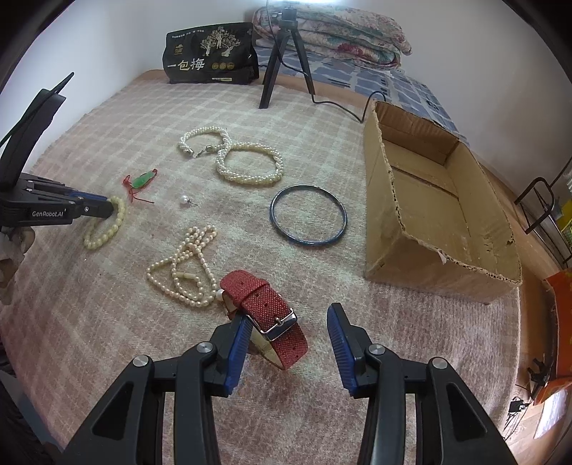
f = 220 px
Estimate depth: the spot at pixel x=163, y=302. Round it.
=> The camera is 14 cm from the spot at pixel x=163, y=302.
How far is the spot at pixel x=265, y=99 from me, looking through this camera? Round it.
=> I'd say 31 cm.
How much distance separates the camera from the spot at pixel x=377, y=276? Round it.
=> The spot at pixel x=377, y=276 sits about 16 cm away.
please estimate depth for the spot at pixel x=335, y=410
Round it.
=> It's about 12 cm away.
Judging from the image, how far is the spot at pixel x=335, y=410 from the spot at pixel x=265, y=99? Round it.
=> It comes to 41 cm.
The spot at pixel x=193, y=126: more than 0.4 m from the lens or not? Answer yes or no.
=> No
